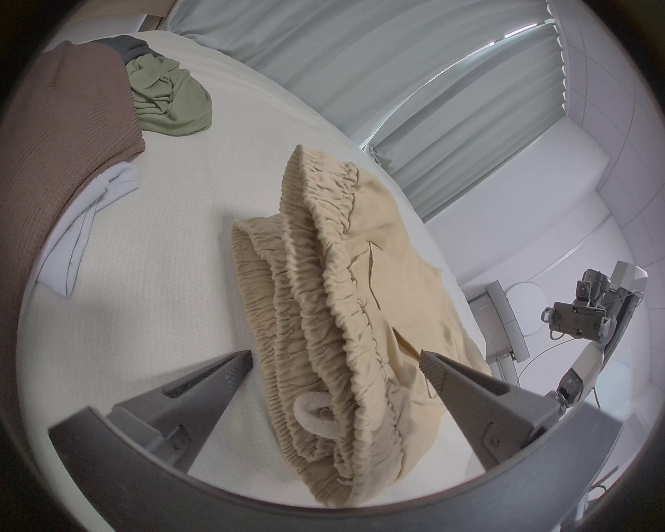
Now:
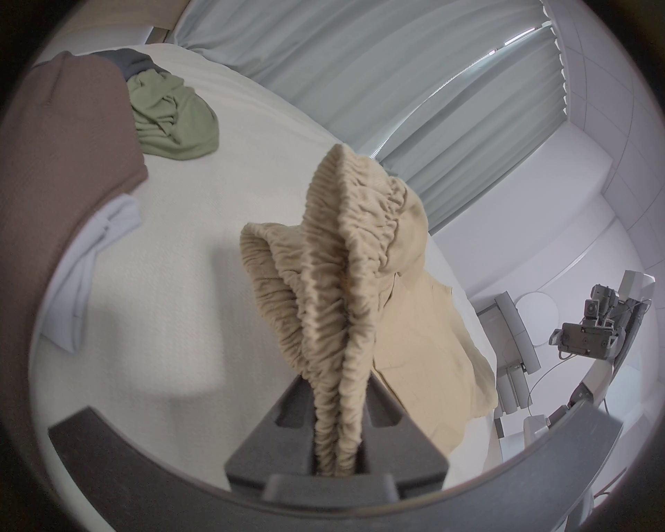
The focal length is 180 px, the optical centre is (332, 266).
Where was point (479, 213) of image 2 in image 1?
[472, 202]
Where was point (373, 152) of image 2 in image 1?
[367, 138]
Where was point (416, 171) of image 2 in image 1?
[410, 158]
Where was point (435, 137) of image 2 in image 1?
[431, 124]
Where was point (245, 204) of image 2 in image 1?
[235, 175]
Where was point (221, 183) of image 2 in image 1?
[213, 156]
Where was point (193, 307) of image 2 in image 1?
[183, 261]
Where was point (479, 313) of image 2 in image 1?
[470, 301]
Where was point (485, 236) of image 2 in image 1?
[478, 225]
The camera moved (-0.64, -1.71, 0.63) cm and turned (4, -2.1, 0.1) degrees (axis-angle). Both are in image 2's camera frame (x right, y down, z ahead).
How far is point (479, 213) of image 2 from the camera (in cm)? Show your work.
In image 1: (472, 202)
Lens distortion: too large to triangulate
Estimated depth ≈ 161.9 cm
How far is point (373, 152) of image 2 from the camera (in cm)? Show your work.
In image 1: (367, 138)
Lens distortion: too large to triangulate
Estimated depth ≈ 112.8 cm
